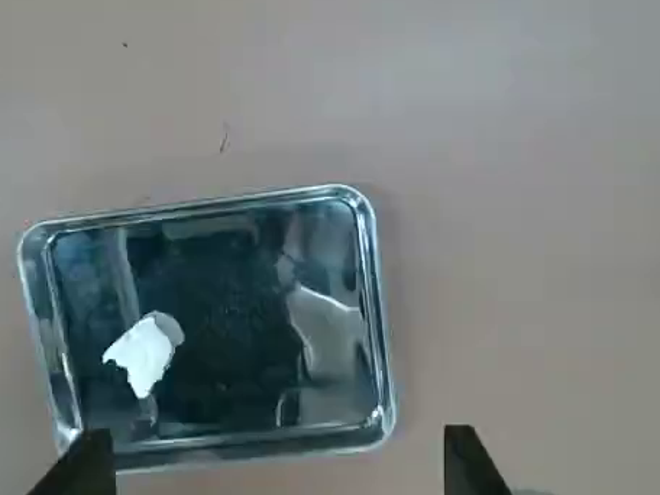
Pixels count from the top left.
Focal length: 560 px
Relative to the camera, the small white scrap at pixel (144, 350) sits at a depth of 42.8 cm.
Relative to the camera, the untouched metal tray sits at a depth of 41.5 cm.
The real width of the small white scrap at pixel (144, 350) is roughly 4.0 cm.
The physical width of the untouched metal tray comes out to 26.7 cm.
